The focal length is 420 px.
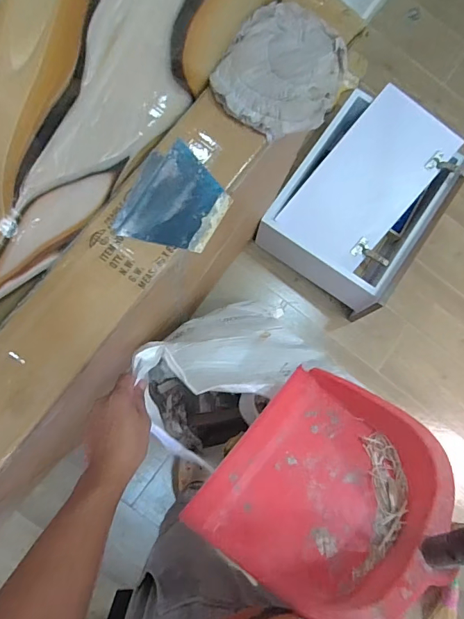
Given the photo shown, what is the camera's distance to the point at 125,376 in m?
0.577

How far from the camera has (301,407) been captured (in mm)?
590

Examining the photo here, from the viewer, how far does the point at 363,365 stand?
143.4 cm

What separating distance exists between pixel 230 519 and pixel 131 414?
0.176 m

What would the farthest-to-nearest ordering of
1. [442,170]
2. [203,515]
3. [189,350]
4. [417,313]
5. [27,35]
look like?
[417,313]
[442,170]
[189,350]
[203,515]
[27,35]

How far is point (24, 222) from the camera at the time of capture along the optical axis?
1.295 feet

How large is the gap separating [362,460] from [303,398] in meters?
0.111

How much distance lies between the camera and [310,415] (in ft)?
1.919

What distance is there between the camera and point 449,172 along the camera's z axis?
130.8 cm

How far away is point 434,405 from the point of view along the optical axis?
1413 millimetres

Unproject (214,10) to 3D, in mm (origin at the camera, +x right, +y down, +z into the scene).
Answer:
(-18, -316, 459)

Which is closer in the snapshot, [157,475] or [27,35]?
[27,35]

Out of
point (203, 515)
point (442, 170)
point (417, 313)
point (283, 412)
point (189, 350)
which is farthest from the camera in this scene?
point (417, 313)

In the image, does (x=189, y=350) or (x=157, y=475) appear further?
(x=157, y=475)

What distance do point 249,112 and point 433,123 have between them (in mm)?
1028

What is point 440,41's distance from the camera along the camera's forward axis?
5.273 feet

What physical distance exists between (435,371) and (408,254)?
46.0 cm

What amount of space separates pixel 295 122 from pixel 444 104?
4.807ft

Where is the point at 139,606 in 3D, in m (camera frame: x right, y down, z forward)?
(-0.131, 0.419, 0.574)

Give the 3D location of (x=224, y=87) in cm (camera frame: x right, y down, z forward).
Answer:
(-1.0, -28.0, 54.5)

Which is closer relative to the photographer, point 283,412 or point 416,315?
point 283,412

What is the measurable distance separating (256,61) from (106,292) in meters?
0.353

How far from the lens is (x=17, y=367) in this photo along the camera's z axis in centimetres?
48.1
